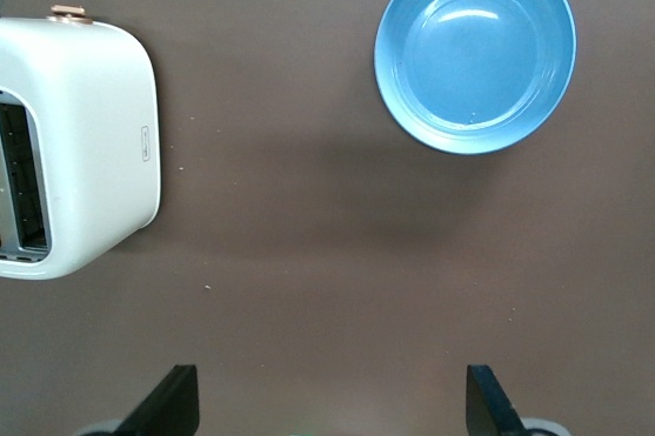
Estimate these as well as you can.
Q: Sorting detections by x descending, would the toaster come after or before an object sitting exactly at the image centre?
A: After
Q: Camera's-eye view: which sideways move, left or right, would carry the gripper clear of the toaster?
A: Right
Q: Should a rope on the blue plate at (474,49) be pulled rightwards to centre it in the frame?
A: No
